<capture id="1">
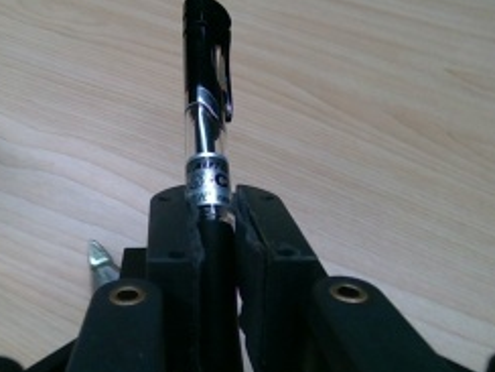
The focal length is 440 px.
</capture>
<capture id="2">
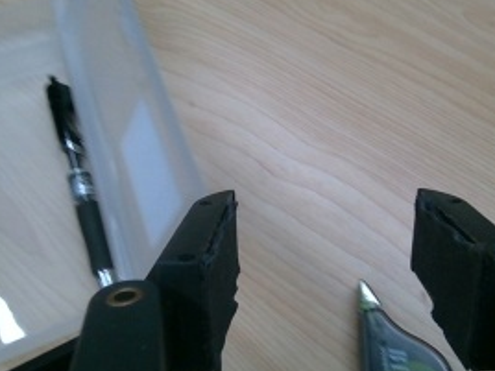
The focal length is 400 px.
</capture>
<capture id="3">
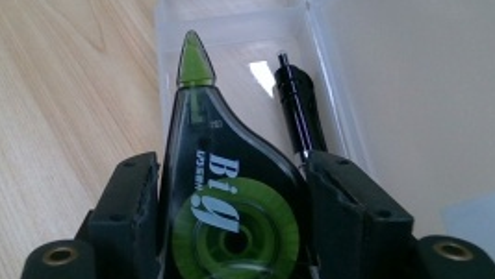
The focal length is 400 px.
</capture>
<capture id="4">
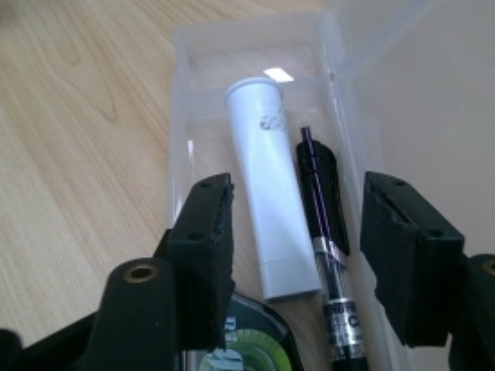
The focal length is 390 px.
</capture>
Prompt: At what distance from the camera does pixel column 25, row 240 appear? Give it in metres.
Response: Its depth is about 0.173 m.

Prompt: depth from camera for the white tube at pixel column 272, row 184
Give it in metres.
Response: The camera is 0.149 m from the white tube at pixel column 272, row 184.

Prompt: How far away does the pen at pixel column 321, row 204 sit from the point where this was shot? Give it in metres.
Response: 0.155 m, roughly.

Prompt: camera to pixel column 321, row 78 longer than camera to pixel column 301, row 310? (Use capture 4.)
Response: Yes.

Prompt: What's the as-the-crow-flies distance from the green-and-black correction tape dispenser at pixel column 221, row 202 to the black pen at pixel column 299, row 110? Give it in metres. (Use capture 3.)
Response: Around 0.103 m, point to point.

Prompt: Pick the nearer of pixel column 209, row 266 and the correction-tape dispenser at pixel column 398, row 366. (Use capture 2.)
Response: Closer: pixel column 209, row 266

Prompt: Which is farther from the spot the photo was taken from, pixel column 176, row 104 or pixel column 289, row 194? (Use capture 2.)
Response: The more distant is pixel column 176, row 104.

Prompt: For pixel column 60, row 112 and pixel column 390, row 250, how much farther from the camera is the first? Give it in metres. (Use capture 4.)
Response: My estimate is 0.120 m.

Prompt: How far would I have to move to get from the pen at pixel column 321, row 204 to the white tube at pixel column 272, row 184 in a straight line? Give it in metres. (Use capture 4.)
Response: 0.022 m or so.

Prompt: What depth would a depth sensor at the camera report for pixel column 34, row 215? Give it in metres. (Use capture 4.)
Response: Close to 0.178 m.

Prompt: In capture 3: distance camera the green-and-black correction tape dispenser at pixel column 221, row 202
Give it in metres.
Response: Looks like 0.085 m.

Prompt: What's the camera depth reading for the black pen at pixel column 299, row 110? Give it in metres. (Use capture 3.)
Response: Around 0.181 m.

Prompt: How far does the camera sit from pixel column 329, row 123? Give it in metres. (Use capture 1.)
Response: Pixel column 329, row 123 sits about 0.258 m away.

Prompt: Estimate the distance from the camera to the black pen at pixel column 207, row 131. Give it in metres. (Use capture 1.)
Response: 0.113 m from the camera.

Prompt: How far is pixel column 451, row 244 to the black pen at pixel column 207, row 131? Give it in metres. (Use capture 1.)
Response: ~0.157 m

